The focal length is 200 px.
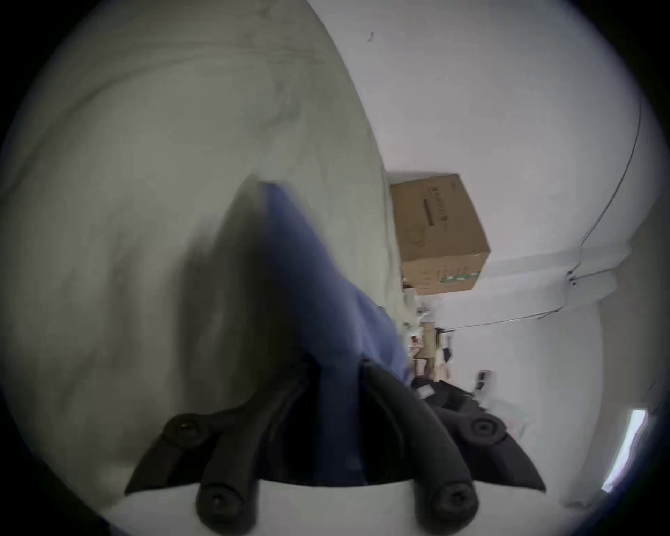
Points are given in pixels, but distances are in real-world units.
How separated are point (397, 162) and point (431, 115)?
14.58 inches

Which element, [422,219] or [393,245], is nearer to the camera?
[393,245]

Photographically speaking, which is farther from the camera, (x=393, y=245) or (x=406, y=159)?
(x=406, y=159)

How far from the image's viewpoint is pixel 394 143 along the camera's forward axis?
0.94 meters

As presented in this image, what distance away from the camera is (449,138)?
838mm

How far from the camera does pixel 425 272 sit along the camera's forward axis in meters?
1.02

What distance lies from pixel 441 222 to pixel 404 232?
0.713 feet

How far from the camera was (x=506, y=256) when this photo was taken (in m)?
1.64

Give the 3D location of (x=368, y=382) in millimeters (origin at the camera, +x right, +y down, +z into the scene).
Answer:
(14, 48, 75)

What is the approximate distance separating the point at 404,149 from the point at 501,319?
2.78 metres

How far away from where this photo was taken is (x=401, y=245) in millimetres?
1001

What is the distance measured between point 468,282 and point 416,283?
360mm

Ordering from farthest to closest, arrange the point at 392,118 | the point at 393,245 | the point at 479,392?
the point at 392,118 → the point at 393,245 → the point at 479,392

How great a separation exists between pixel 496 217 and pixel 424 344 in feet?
4.21

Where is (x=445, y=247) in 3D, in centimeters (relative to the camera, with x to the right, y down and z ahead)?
(55.3, -10.6, 89.5)

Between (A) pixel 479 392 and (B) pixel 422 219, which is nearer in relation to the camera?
(A) pixel 479 392

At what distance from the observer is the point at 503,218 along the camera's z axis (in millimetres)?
1246

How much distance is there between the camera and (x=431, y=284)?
114.6 centimetres

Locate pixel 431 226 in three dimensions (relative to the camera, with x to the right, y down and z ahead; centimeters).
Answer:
(51.7, -23.1, 97.7)

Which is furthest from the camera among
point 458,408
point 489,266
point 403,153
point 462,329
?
point 462,329

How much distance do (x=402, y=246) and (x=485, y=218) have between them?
3.231 ft

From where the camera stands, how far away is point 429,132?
83.4 cm

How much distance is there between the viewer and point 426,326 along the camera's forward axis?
1.69m
